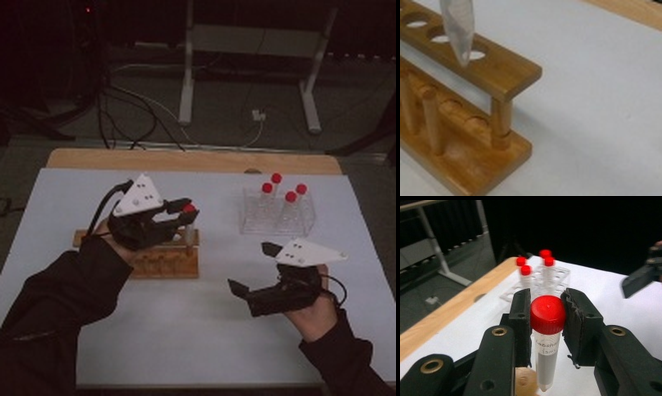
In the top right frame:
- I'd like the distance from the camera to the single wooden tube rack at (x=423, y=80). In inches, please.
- 13.0 inches
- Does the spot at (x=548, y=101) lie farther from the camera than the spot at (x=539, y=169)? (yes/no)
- Yes
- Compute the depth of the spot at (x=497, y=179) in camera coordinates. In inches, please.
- 10.6 inches
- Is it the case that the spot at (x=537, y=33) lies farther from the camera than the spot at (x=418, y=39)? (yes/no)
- Yes
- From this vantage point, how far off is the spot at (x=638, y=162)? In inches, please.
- 12.0 inches
